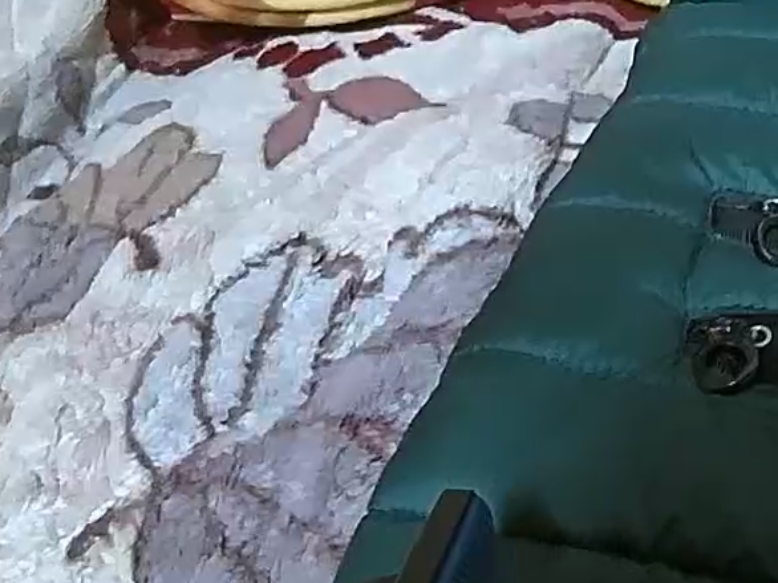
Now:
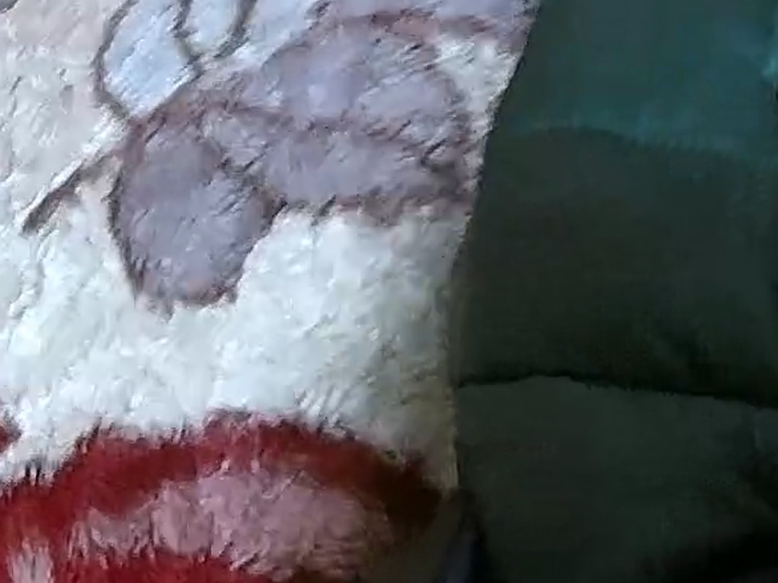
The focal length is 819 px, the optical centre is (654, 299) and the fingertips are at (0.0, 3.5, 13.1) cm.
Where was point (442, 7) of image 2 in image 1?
[402, 416]
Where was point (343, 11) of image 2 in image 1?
[324, 402]
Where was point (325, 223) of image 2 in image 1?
out of view
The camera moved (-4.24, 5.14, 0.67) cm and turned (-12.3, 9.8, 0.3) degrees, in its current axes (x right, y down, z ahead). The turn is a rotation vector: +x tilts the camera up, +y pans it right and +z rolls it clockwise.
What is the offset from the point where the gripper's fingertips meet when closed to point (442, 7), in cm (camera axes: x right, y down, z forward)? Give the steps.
Match in image 1: (402, 416)
Lens distortion: too large to triangulate
Estimated depth ≈ 16.6 cm
Right of the camera ≈ -4.6 cm
Down from the camera ≈ -6.4 cm
Offset = (right, down, depth) - fingertips = (-4.6, -6.4, 16.6) - (0.0, 3.5, 13.1) = (-4.6, -9.9, 3.5) cm
Between the fingers? no
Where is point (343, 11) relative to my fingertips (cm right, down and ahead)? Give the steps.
Match in image 1: (324, 402)
Lens distortion: too large to triangulate
Estimated depth ≈ 16.9 cm
Right of the camera ≈ -7.1 cm
Down from the camera ≈ -6.6 cm
Offset = (right, down, depth) - fingertips = (-7.1, -6.6, 16.9) - (0.0, 3.5, 13.1) = (-7.1, -10.1, 3.8) cm
Between the fingers? no
